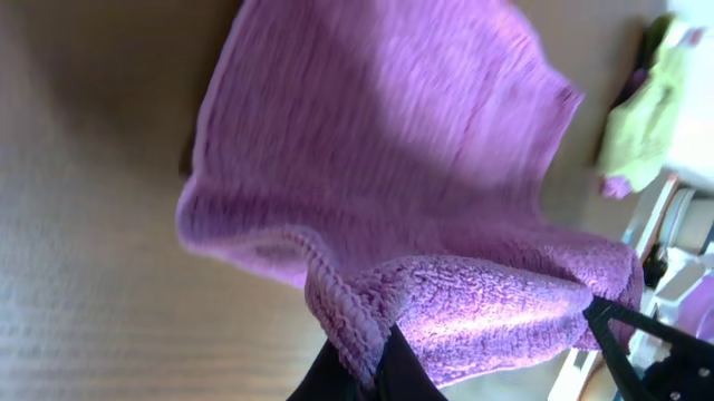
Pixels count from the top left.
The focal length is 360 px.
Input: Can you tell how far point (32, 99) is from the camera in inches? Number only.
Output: 4.1
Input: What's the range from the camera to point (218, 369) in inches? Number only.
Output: 7.0
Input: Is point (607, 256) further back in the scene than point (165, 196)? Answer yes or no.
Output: yes
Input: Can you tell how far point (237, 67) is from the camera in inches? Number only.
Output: 5.3
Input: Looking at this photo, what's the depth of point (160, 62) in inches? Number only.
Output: 4.8
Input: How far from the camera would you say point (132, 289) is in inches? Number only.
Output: 5.4
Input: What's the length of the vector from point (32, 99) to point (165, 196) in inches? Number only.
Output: 1.9
